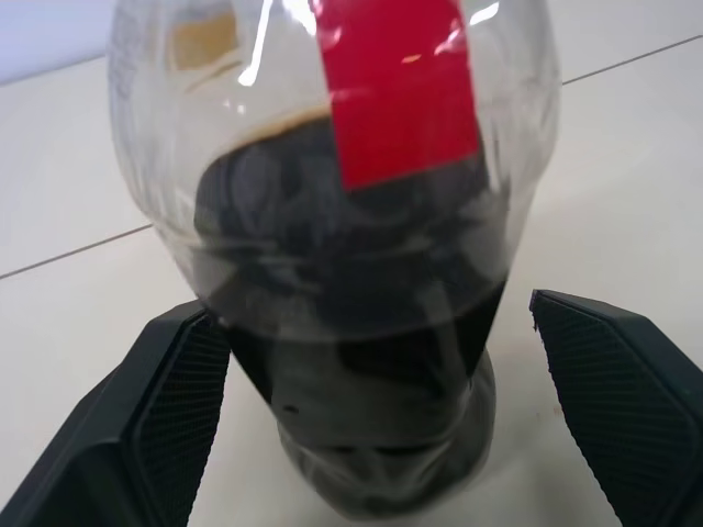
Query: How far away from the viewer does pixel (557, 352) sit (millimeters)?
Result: Estimated at 91 millimeters.
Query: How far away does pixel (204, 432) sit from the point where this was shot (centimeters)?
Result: 7.7 centimeters.
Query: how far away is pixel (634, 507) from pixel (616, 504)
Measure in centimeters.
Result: Around 0.4 centimeters, point to point.
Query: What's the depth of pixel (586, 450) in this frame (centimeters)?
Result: I'd estimate 7.9 centimeters.
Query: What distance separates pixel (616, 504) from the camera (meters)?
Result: 0.070 meters or so.
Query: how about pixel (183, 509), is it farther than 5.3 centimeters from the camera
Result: yes
